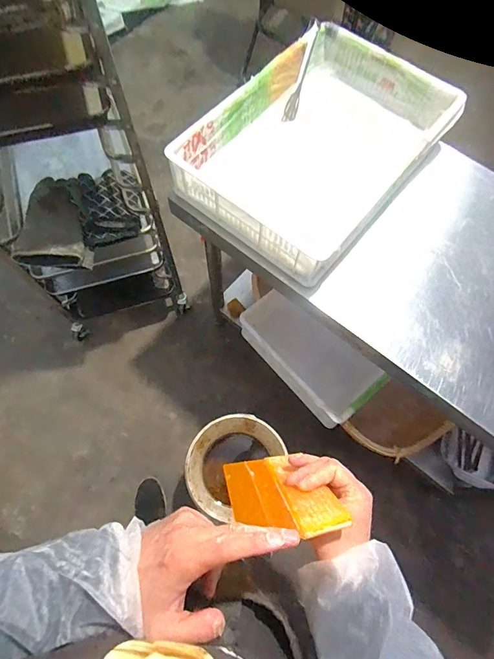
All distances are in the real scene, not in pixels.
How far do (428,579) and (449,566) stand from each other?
95 mm

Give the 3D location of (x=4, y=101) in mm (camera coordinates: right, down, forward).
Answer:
(-433, -407, 673)

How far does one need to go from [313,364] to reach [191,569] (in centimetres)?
90.2

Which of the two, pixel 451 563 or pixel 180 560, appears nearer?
pixel 180 560

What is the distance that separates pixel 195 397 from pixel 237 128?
994 millimetres

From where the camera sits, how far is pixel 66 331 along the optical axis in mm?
1589

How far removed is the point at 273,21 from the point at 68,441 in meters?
2.601

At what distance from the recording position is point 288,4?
2221 mm

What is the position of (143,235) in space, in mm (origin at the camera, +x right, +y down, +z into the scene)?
(-328, -297, 1187)

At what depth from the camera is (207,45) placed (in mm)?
2293

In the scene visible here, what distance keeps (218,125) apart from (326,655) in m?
0.920

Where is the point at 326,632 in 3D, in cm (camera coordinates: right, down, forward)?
(7.8, 29.4, 36.5)

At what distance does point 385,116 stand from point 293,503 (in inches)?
39.36

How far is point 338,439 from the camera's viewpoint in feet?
4.958

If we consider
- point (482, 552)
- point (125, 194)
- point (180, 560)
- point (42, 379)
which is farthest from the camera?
point (42, 379)

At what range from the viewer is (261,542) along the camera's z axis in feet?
1.032

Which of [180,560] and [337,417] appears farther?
[337,417]

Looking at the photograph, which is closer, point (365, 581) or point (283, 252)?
point (365, 581)

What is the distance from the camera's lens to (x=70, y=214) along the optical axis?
1.070m

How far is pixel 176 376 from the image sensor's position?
154.7cm

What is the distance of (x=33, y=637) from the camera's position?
0.304 metres

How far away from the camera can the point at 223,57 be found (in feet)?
7.421

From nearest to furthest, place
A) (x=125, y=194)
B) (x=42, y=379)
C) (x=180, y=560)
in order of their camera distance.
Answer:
(x=180, y=560), (x=125, y=194), (x=42, y=379)
